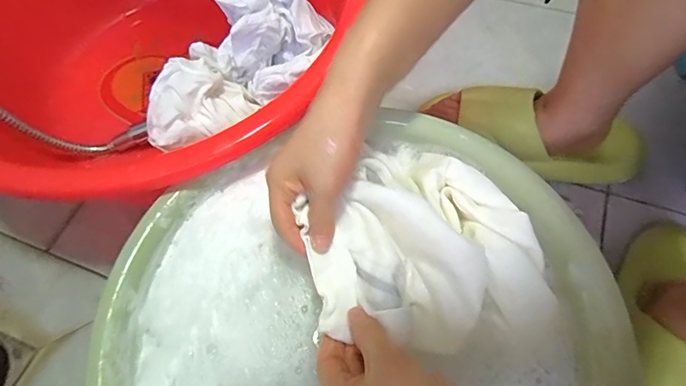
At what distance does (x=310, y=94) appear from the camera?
383 mm

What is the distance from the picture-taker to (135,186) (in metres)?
0.349

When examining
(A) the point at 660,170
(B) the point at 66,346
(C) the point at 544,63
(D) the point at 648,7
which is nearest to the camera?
(D) the point at 648,7

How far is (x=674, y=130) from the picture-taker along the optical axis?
1.683 feet

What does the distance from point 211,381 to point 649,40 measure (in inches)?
16.30

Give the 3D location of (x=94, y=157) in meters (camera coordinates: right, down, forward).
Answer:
(-0.318, -0.046, 0.544)

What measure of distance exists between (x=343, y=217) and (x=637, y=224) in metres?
0.351

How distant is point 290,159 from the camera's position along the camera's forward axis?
1.005 ft

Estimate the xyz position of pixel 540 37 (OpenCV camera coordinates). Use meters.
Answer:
(0.306, -0.239, 0.657)

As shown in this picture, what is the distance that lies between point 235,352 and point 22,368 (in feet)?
0.912

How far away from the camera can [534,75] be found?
58.6 centimetres

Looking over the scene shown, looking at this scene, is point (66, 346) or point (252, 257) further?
point (66, 346)

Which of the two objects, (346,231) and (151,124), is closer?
(346,231)

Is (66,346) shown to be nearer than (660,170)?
Yes

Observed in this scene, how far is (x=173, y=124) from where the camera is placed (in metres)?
0.411

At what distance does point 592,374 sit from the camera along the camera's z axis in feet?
0.987

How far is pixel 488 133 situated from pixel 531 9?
11.71 inches

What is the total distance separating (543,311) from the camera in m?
0.336

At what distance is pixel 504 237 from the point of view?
1.153 feet

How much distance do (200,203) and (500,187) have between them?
0.875 ft

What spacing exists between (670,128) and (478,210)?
1.100ft

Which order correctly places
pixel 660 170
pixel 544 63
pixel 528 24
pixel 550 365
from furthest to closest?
pixel 528 24 → pixel 544 63 → pixel 660 170 → pixel 550 365

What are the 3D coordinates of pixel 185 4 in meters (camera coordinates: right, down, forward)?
(-0.252, -0.302, 0.682)
